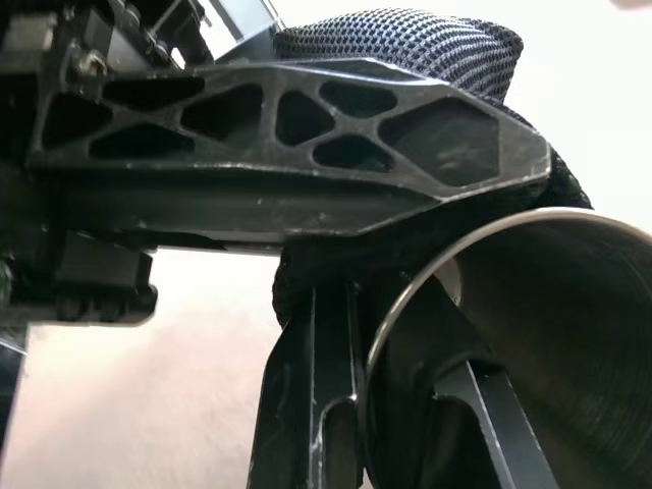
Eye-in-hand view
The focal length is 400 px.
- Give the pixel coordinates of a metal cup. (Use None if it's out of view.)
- (549, 337)
